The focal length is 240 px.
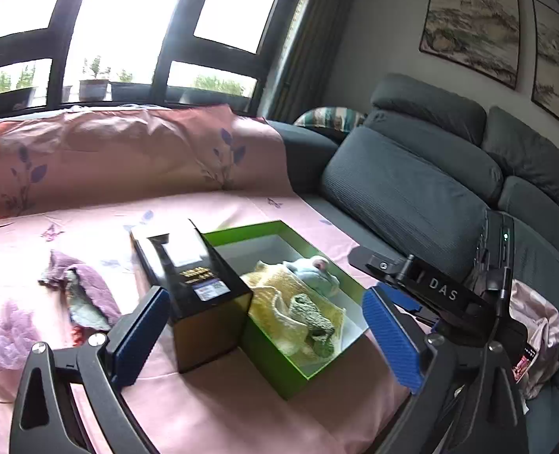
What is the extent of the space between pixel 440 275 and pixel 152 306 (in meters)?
0.16

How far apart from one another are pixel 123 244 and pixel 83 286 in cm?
16.4

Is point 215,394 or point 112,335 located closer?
point 112,335

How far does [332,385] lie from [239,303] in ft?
0.61

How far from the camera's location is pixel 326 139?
3.396 feet

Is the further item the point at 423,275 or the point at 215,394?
the point at 215,394

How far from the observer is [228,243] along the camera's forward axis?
421mm

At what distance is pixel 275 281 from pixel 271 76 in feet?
4.53

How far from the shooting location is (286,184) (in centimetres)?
85.5

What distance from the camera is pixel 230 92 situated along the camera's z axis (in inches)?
52.97

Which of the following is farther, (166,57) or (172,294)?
(166,57)

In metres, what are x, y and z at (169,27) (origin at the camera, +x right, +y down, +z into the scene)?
(-0.535, -0.992, 0.794)

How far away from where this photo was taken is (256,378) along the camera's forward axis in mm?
260

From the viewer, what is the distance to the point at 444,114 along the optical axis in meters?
0.76

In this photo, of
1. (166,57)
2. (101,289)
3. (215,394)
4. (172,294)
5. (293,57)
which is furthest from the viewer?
(293,57)

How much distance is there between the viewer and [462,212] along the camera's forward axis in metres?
0.64

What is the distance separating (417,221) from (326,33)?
1230 millimetres

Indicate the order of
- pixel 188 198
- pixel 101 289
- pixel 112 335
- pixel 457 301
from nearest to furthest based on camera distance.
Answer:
pixel 112 335 < pixel 457 301 < pixel 101 289 < pixel 188 198

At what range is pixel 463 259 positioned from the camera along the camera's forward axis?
0.62 m

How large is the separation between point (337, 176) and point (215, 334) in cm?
79.4

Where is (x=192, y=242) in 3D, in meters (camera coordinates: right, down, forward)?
(-0.102, 0.018, 0.269)

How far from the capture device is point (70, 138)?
0.39 metres

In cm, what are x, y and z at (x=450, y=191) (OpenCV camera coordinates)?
(60.4, -12.1, 68.5)
